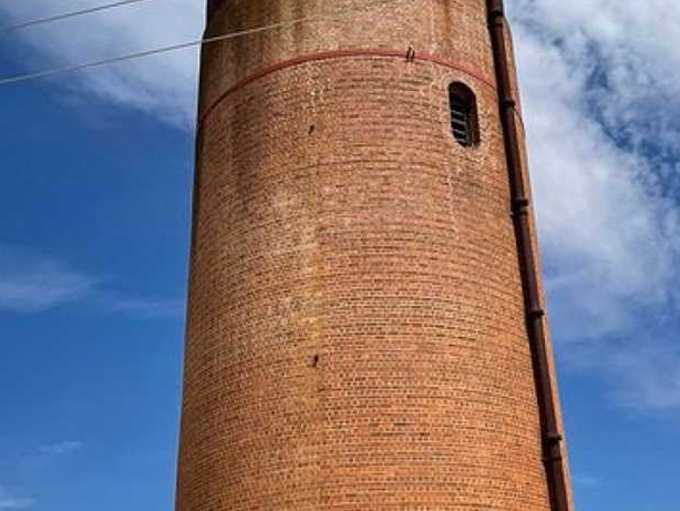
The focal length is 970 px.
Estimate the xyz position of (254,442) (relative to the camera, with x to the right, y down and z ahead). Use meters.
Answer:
(-1.03, 2.24, 11.67)

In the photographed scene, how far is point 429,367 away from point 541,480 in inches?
85.3

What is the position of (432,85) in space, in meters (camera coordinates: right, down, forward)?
(1.28, -2.34, 13.38)

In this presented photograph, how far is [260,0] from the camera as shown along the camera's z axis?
14.3 meters

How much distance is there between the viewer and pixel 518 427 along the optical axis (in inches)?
475

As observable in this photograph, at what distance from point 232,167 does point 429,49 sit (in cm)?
323

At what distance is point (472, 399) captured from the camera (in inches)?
458

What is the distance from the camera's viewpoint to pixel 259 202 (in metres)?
13.0

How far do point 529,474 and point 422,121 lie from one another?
4821 mm

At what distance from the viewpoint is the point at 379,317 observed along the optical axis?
11746 mm

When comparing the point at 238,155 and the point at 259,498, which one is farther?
the point at 238,155

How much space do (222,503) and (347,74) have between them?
19.1 feet

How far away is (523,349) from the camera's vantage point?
12.7m

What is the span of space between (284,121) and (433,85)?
212cm

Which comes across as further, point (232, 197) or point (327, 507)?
point (232, 197)

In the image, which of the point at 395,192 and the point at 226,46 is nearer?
the point at 395,192

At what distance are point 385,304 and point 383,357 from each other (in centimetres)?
69

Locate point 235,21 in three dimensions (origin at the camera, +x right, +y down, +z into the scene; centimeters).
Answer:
(-157, -351, 1470)

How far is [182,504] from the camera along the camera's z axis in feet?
42.0

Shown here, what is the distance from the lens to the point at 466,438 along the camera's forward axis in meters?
11.4

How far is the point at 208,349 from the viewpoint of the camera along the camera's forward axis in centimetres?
1292
